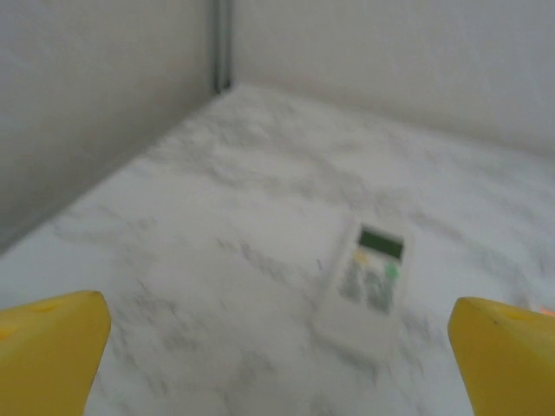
Move the jaws to point at the white remote control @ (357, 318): how far each way? (Unit: mm) Reply in plain English. Answer: Slide 54 millimeters to the right and 111 millimeters down.
depth from camera for the white remote control
(Unit: mm) Reply in plain English. Answer: Close to 235 millimeters.
